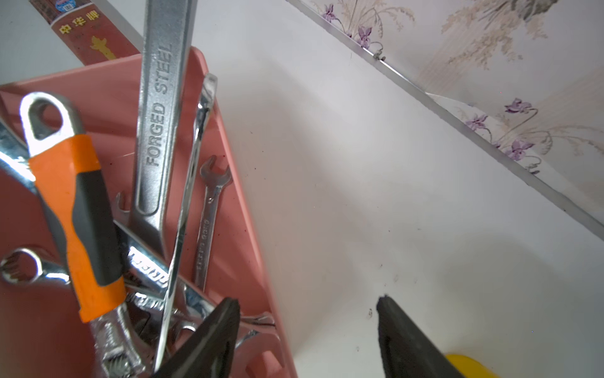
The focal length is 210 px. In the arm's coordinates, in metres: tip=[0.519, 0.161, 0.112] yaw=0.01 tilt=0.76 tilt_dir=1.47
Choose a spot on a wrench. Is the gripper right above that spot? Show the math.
Wrench: at (168, 16)
Spot straight below the gripper: (291, 281)
Gap right in the picture ~ -0.079 m
Gap up in the picture ~ 0.143 m
Picture right, in the arm's axes = (cos(yaw), sin(yaw)) = (cos(0.01), sin(0.01)) = (1.000, 0.010)
Picture up, in the arm's axes = (-sin(yaw), cos(yaw)) = (-0.010, 1.000)
Move = gap right * picture right + gap up * picture up = -0.079 * (1.000, 0.010) + 0.143 * (-0.010, 1.000) = (-0.080, 0.142) m
New position = tip + move = (0.519, 0.161) + (-0.080, 0.142) = (0.439, 0.303) m
Distance to move = sqrt((-0.080)**2 + 0.142**2) = 0.163 m
Lined up (within 0.02 m)? 0.163 >= 0.02, so no
